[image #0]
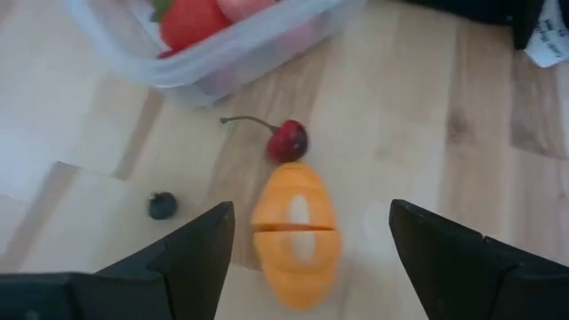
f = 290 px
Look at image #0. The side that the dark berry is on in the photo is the left.
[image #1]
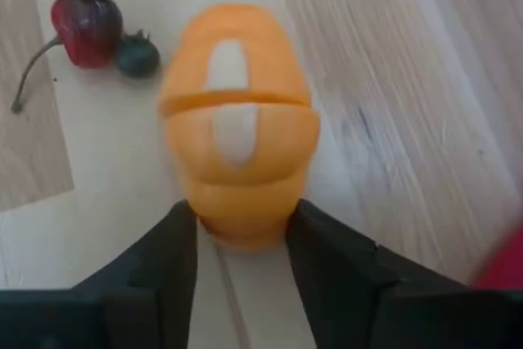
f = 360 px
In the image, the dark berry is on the left.
